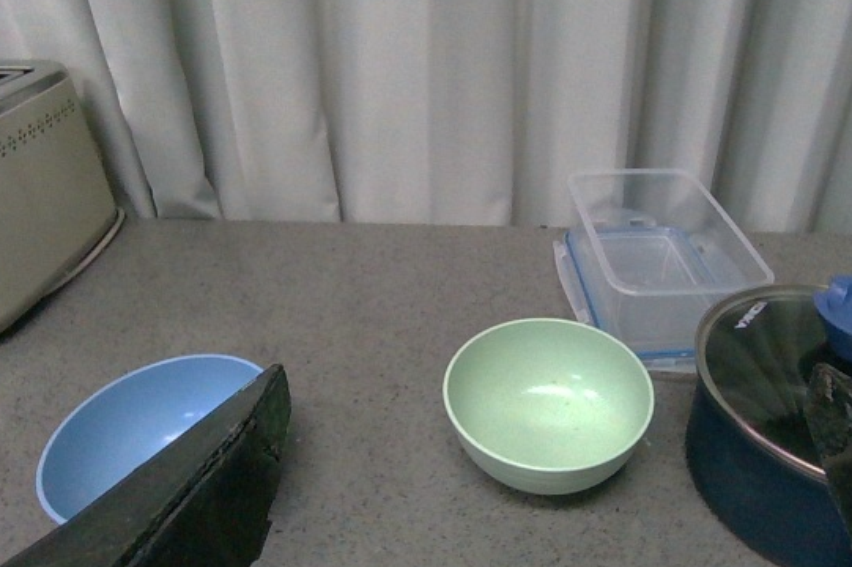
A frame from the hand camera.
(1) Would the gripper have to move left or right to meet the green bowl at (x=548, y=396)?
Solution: Right, judging by the image.
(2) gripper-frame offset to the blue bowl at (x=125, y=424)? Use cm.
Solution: Move the gripper 24.4 centimetres to the left, 23.9 centimetres down and 21.5 centimetres forward.
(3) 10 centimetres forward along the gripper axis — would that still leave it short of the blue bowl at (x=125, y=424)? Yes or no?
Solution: yes
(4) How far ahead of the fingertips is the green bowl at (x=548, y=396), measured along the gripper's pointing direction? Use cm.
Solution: Still 26.2 centimetres.
